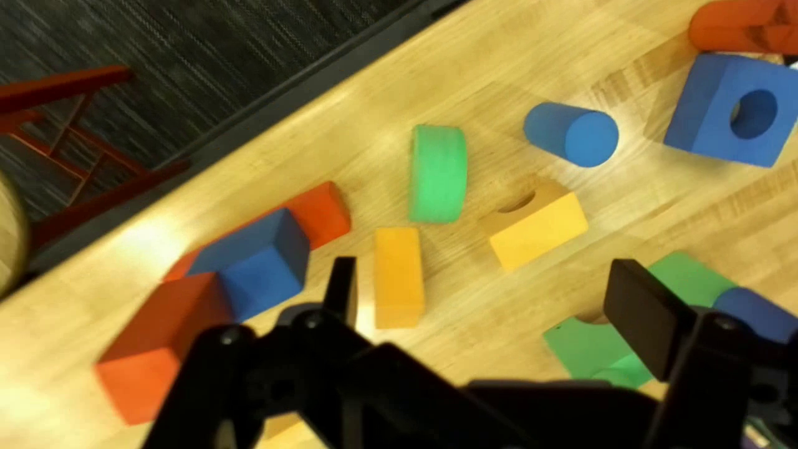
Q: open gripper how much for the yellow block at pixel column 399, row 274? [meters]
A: 0.041 meters
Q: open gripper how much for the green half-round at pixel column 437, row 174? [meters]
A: 0.043 meters
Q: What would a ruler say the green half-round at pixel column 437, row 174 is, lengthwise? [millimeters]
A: 76 millimeters
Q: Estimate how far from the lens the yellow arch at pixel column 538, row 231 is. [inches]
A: 14.5 inches
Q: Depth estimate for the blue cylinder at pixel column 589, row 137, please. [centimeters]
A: 30.1 centimeters
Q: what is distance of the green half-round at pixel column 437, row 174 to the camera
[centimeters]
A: 34.1 centimeters
